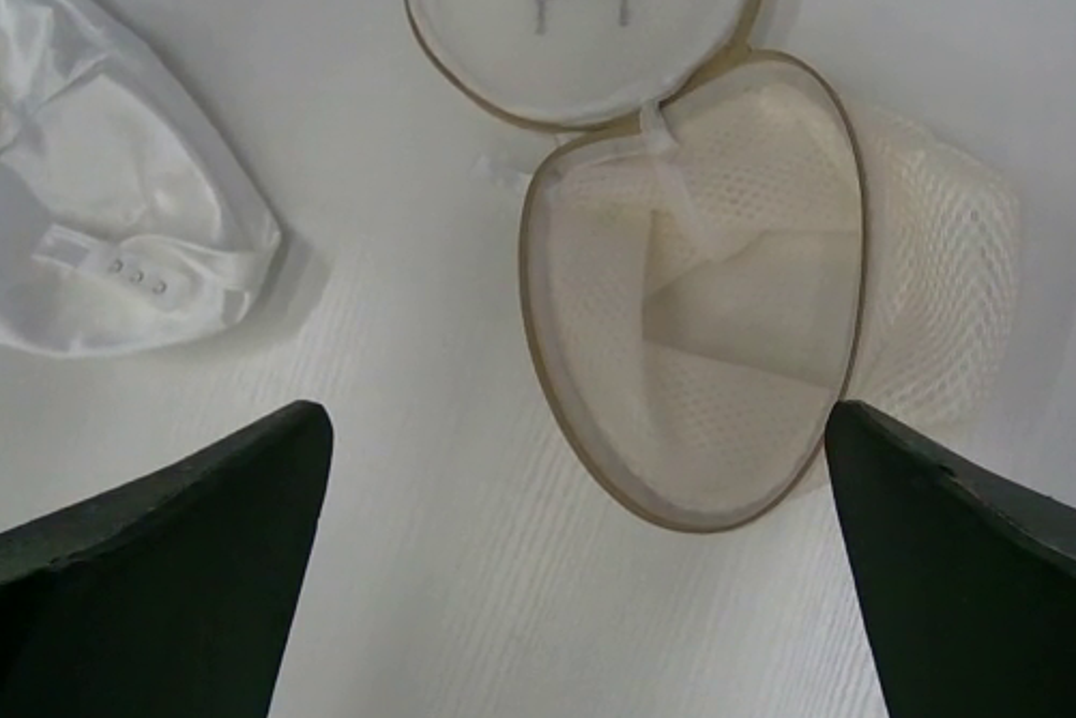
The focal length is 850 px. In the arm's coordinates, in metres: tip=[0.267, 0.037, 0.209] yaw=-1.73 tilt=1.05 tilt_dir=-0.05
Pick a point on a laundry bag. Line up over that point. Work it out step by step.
Laundry bag: pixel (757, 248)
Where the gripper would land: (663, 435)
Error right in the image ≈ 0.035 m
Error up in the image ≈ 0.074 m
Image right, in the arm's axes = (cos(yaw), sin(yaw)) = (cos(-1.73), sin(-1.73)) = (-0.159, -0.987)
Image up, in the arm's axes = (-sin(yaw), cos(yaw)) = (0.987, -0.159)
Move = error right × image right + error up × image up = 0.035 × (-0.159, -0.987) + 0.074 × (0.987, -0.159) = (0.067, -0.046) m
Target = tip + move = (0.267, 0.037) + (0.067, -0.046) = (0.334, -0.009) m
Distance to move = √(0.067² + (-0.046)²) = 0.081 m
Lined up before the move (within 0.02 m)? 0.081 ≥ 0.02, so no
